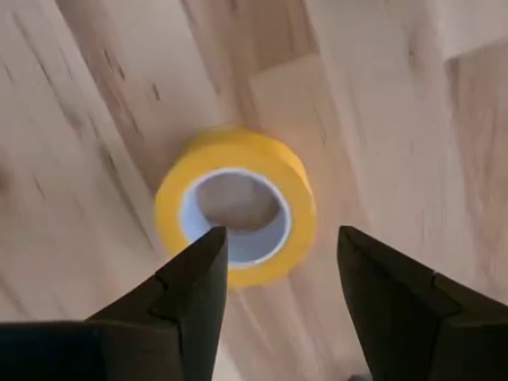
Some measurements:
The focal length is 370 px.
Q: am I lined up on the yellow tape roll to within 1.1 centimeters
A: no
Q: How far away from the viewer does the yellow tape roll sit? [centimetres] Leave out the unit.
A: 12.9
